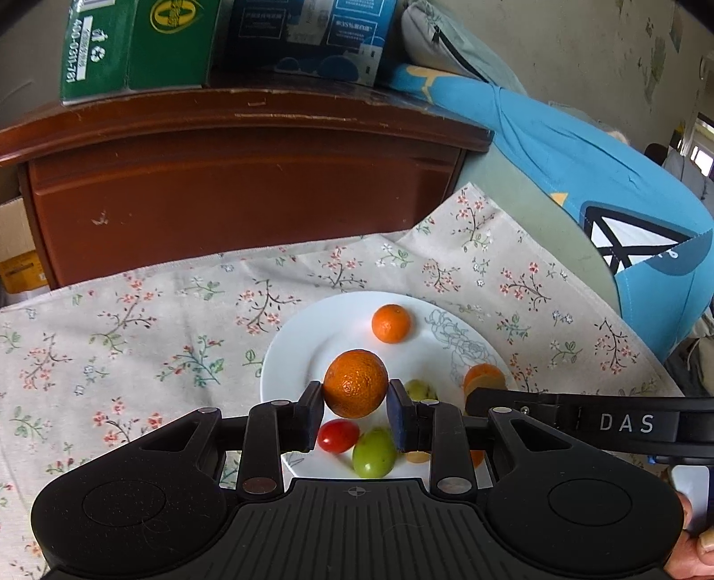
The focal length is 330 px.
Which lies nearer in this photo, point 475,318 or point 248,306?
point 248,306

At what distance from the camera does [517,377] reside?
288mm

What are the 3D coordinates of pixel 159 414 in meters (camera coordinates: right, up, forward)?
(-0.131, -0.070, 0.184)

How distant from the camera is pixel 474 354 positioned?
0.282 metres

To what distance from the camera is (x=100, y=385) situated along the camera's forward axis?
184mm

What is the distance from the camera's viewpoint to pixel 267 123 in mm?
215

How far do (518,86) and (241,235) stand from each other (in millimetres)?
443

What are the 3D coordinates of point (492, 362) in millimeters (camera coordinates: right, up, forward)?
(119, -48, 277)

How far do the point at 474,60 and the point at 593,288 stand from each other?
1.082ft

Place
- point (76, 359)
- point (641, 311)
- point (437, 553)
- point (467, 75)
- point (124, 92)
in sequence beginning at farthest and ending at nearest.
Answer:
1. point (467, 75)
2. point (641, 311)
3. point (76, 359)
4. point (124, 92)
5. point (437, 553)

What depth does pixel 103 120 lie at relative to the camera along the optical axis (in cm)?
14.7

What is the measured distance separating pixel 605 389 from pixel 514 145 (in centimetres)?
27.6

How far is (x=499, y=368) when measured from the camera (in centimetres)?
27.2

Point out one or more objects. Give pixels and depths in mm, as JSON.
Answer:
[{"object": "dimpled round orange", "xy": [356, 389], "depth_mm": 141}, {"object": "round white ceramic plate", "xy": [308, 339], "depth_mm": 251}]

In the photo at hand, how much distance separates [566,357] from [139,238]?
0.422m

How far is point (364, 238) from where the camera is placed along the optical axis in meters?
0.369

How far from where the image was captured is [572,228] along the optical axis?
10.88 inches

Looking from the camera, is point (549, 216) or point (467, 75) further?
point (467, 75)
